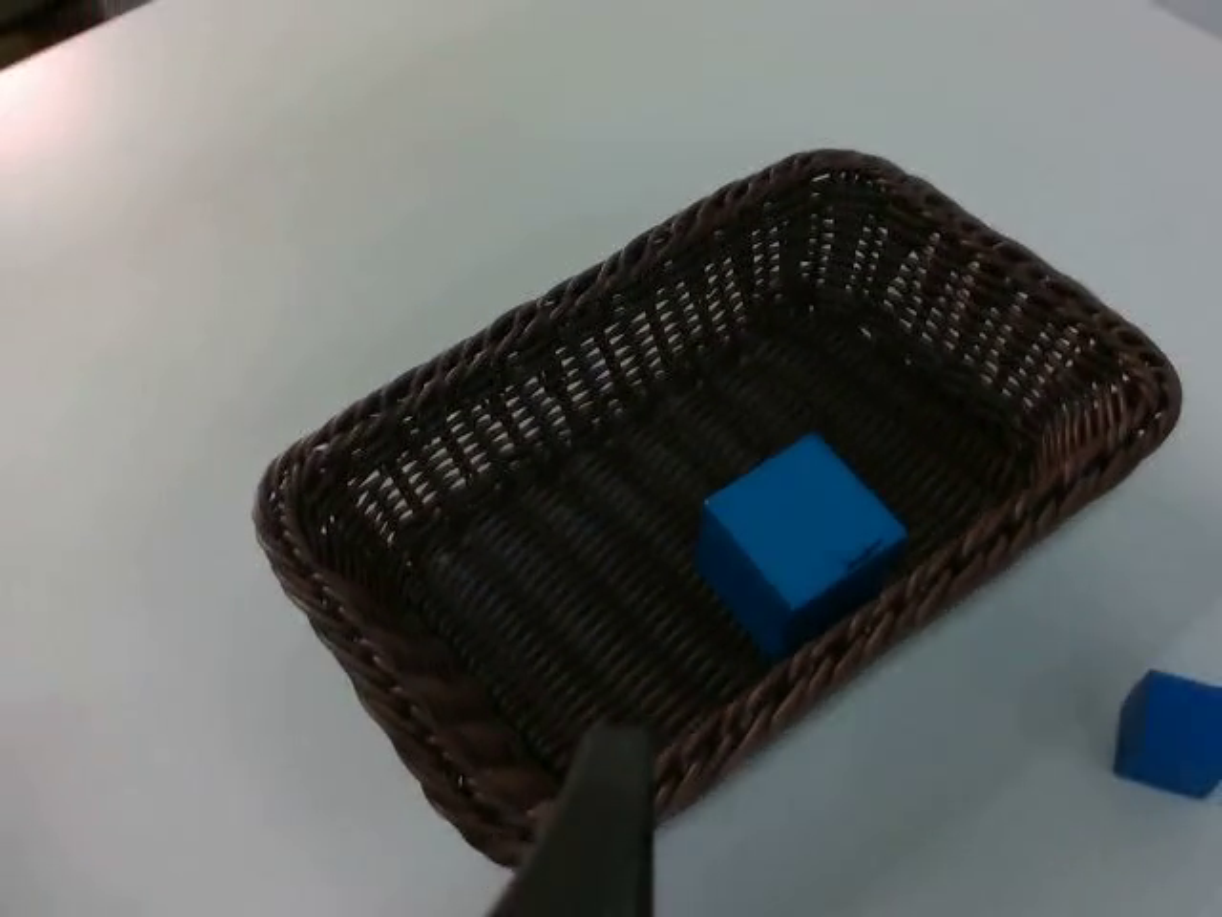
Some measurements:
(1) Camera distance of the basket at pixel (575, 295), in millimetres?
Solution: 452 millimetres.
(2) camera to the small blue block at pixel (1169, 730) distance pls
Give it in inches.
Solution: 14.9 inches.
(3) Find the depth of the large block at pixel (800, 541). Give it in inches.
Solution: 15.2 inches.
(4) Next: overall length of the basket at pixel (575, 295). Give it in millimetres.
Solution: 295 millimetres.
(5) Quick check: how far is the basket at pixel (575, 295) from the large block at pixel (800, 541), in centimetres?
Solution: 13.7 centimetres.
